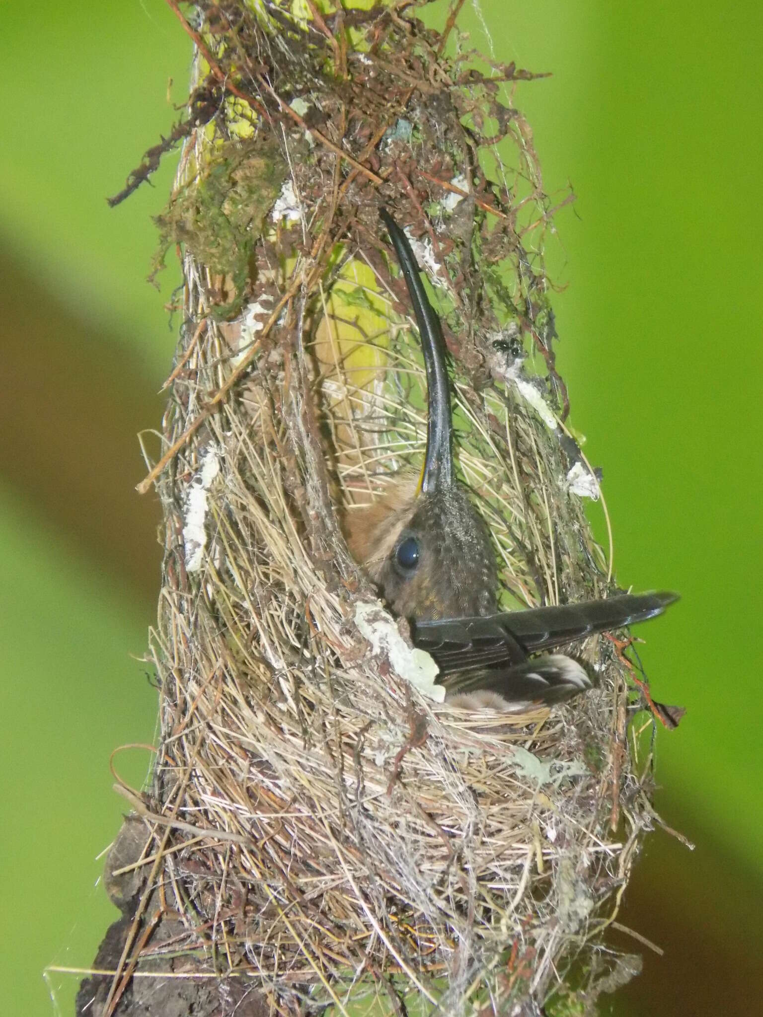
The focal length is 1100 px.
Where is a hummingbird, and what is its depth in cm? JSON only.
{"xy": [464, 566], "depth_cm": 13.4}
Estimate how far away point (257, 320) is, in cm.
11.9
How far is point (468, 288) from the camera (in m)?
0.126
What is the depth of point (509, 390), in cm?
13.2
